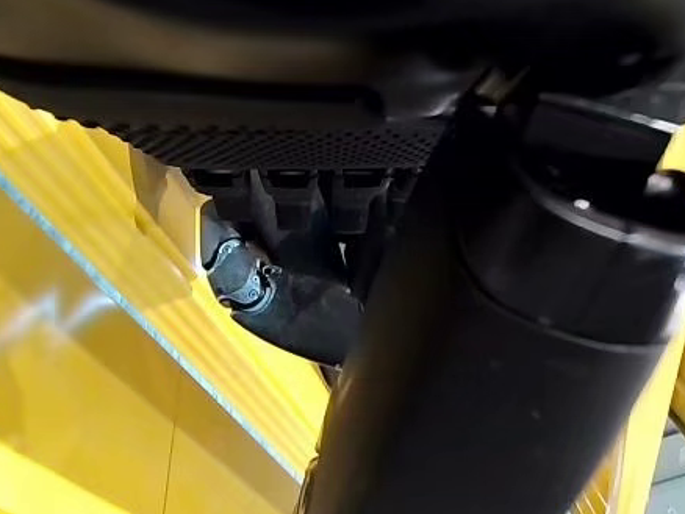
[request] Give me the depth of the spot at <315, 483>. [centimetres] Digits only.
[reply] 8.4
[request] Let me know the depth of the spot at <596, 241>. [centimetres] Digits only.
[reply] 5.3
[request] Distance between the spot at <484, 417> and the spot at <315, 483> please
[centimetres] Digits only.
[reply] 3.7
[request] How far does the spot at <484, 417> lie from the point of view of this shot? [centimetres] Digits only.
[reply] 6.4
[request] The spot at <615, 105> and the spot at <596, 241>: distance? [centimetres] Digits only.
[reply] 1.5
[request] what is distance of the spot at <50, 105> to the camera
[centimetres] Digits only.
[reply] 6.2
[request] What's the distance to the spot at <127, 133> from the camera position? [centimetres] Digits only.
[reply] 6.8
